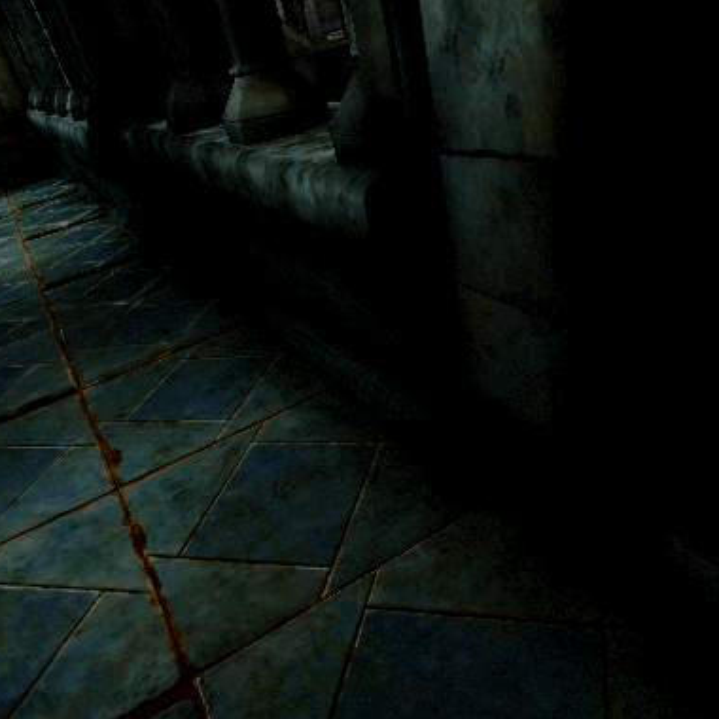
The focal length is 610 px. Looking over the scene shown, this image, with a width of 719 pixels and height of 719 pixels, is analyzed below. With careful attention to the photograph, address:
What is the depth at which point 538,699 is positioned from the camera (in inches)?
44.2

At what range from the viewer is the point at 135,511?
6.70ft

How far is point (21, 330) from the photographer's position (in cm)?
395

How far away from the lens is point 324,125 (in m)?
2.45

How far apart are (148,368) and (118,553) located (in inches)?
52.1

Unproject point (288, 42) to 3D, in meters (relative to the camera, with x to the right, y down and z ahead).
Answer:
(-1.10, -5.11, 11.02)

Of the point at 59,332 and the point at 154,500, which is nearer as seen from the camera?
the point at 154,500

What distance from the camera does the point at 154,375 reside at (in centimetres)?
296

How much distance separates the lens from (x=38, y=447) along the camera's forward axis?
8.48ft

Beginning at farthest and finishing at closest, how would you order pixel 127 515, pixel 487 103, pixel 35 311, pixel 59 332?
pixel 35 311 > pixel 59 332 > pixel 127 515 > pixel 487 103

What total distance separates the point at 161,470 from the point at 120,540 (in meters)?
0.35

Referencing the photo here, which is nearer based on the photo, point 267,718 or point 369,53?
point 267,718

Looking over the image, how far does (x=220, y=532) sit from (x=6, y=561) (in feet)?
2.38

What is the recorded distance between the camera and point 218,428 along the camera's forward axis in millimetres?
2399

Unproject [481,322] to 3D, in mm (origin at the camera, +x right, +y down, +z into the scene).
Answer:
(322, -87, 1583)

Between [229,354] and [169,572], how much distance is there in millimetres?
1388

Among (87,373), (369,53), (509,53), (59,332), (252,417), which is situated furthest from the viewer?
(59,332)

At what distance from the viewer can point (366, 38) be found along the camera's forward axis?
1551mm

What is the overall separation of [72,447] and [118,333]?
1064mm

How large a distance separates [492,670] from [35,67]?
743 centimetres

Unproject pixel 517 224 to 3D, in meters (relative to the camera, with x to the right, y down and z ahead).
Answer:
(0.34, -0.28, 1.32)

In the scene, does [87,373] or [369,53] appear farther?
[87,373]

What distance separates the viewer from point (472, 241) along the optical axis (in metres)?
1.49
